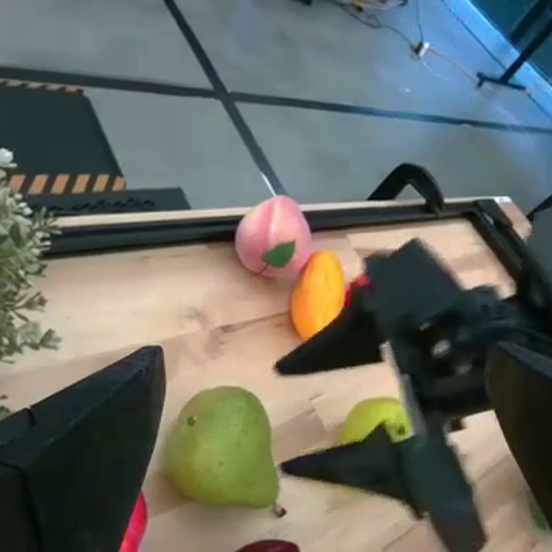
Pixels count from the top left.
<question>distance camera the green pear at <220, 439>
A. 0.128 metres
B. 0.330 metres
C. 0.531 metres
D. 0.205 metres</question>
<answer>B.</answer>
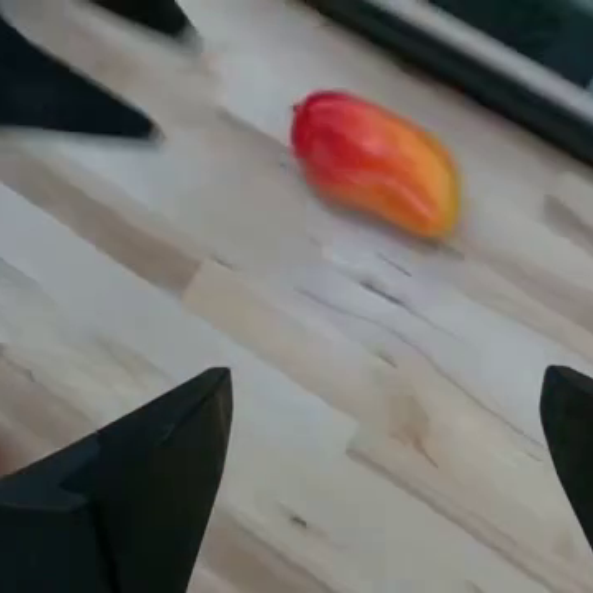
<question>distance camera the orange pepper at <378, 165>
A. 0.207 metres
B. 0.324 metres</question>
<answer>B.</answer>
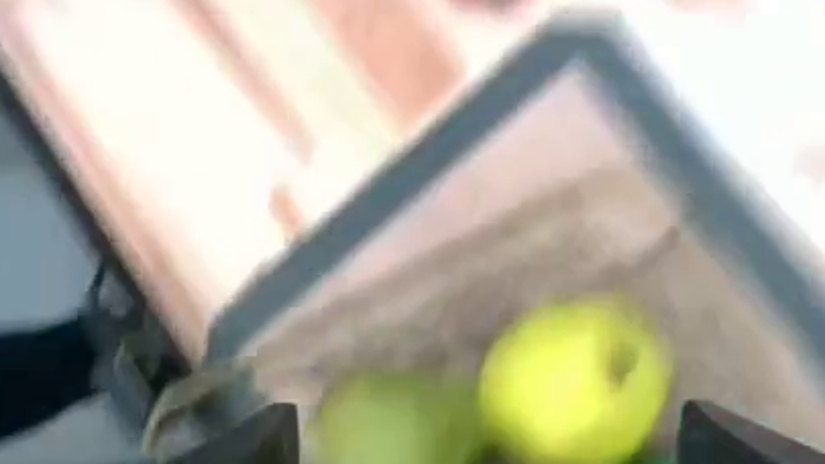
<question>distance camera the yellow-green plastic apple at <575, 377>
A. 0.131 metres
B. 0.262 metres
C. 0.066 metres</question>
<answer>B.</answer>
